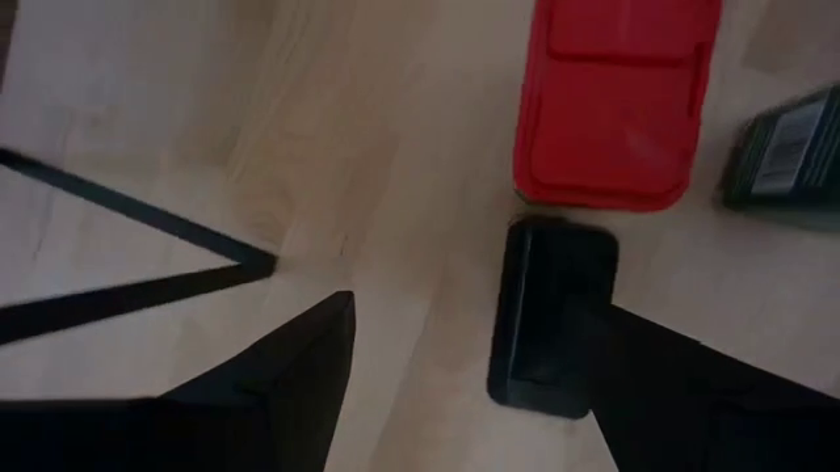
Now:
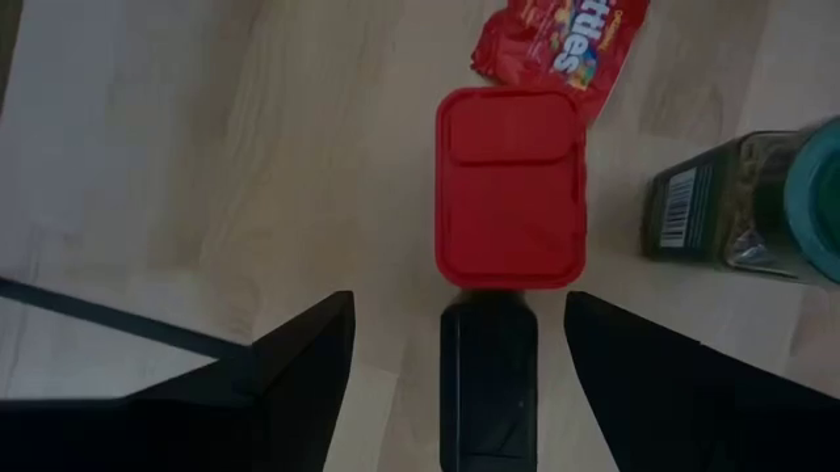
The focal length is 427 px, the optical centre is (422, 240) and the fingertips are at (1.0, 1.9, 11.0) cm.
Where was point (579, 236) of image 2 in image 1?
[688, 154]
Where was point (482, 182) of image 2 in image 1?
[582, 81]
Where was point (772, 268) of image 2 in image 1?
out of view
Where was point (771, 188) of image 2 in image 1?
out of view
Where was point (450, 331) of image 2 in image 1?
[519, 247]
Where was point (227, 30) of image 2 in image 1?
out of view
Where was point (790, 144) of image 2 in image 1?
out of view
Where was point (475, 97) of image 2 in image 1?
out of view
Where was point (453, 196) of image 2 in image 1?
[545, 92]
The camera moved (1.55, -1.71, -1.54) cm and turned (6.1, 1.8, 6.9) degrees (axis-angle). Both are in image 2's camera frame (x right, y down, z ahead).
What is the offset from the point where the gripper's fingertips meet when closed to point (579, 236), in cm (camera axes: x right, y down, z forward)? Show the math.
Match in image 1: (688, 154)
Lens distortion: small
Corrected for the turn = (688, 154) rotated by (-6.1, -1.8, -6.9) degrees = (656, 172)
Disparity in x = 656 - 579 = 77 px
Pixels from centre = 656 - 422 = 234 px
Depth = (focal length * move right - pixels from centre * move ahead) / disparity = (427 * 1.55 - 234 * (-1.54)) / 77 = (661.85 - (-360.36)) / 77 = 1022.21 / 77 = 13.3 cm
Right of the camera = (x - centre x) * depth / focal length = (579 - 422) * 13.3 / 427 = 4.9 cm
Down from the camera = (y - centre y) * depth / focal length = (236 - 240) * 13.3 / 427 = -0.1 cm
From the fingertips = (right, down, depth) - fingertips = (4.9, -0.1, 13.3) - (1.0, 1.9, 11.0) = (3.9, -2.0, 2.3) cm
Would the fingertips close on that exact spot? no
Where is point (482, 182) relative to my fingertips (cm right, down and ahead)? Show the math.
Match in image 1: (582, 81)
Lens distortion: small
Corrected for the turn = (582, 81) rotated by (-6.1, -1.8, -6.9) degrees = (545, 116)
Disparity in y = 116 - 182 = -66 px
Pixels from centre = 116 - 240 = -124 px
Depth = (focal length * move down - pixels from centre * move ahead) / disparity = (427 * (-1.71) - (-124) * (-1.54)) / (-66) = (-730.17 - 190.96) / (-66) = -921.13 / (-66) = 14.0 cm
Right of the camera = (x - centre x) * depth / focal length = (482 - 422) * 14.0 / 427 = 2.0 cm
Down from the camera = (y - centre y) * depth / focal length = (182 - 240) * 14.0 / 427 = -1.9 cm
From the fingertips = (right, down, depth) - fingertips = (2.0, -1.9, 14.0) - (1.0, 1.9, 11.0) = (1.0, -3.8, 3.0) cm
Would the fingertips close on that exact spot? no
